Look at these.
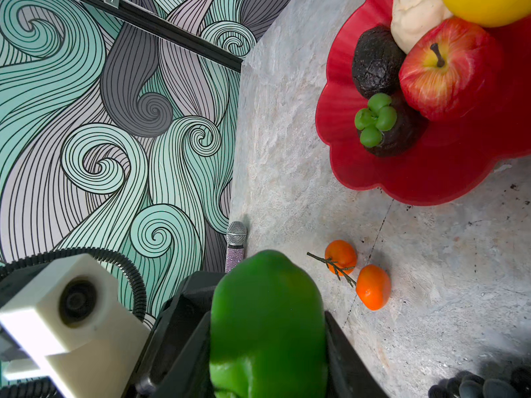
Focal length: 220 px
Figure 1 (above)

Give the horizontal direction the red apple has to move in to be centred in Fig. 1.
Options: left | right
left
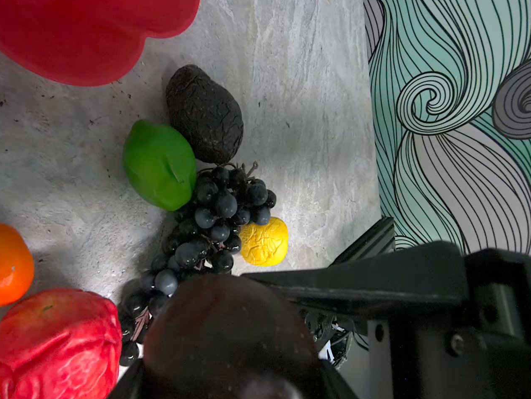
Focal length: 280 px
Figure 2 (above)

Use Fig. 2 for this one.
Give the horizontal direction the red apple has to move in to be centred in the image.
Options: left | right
right
